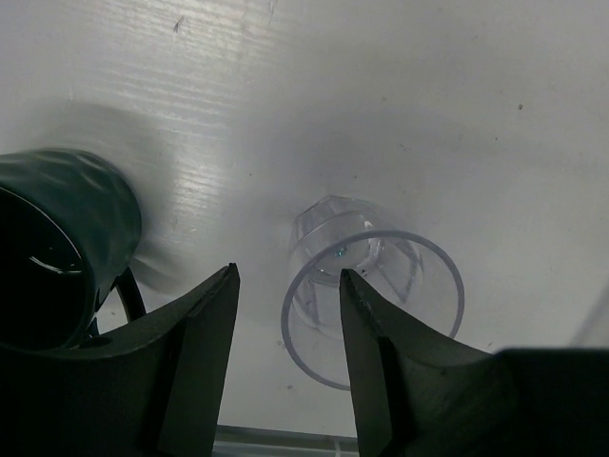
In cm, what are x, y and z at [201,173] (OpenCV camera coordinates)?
(-6.1, -3.4, 22.3)

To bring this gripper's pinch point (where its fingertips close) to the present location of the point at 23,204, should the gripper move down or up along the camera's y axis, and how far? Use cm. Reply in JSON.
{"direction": "up", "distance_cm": 2.7}

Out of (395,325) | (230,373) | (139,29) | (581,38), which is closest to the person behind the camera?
(395,325)

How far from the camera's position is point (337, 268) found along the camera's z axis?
0.836 feet

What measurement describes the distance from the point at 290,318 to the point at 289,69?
163 millimetres

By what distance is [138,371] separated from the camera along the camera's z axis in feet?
0.201

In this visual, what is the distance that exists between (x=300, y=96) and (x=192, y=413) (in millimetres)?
175

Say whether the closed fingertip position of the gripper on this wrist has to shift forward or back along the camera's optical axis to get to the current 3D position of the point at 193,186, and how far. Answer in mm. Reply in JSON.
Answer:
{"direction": "forward", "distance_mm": 76}

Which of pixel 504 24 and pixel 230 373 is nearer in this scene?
pixel 504 24

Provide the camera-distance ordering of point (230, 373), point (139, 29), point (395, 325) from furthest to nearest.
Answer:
1. point (230, 373)
2. point (139, 29)
3. point (395, 325)

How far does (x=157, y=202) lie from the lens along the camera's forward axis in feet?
0.742

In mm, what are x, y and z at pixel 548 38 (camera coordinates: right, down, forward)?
(144, -113, 217)

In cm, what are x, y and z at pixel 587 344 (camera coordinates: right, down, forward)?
(23.5, 9.3, 30.4)

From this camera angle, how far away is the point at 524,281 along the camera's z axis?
0.905 ft

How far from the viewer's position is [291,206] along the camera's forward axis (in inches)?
9.29

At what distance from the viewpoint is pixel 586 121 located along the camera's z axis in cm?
23.7

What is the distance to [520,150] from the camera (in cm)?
23.9

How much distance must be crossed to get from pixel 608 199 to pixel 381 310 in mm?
255

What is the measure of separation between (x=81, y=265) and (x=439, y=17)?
0.220 metres

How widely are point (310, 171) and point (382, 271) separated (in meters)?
0.087

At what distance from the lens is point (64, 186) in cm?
15.9

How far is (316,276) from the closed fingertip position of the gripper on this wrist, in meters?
0.108

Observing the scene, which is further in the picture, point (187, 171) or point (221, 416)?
point (221, 416)

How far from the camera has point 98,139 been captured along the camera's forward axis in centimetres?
21.0

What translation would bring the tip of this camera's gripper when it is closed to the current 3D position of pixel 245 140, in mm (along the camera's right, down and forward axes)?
(-28, -71, 70)

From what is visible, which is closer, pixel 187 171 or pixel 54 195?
pixel 54 195

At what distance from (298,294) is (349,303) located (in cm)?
14.0
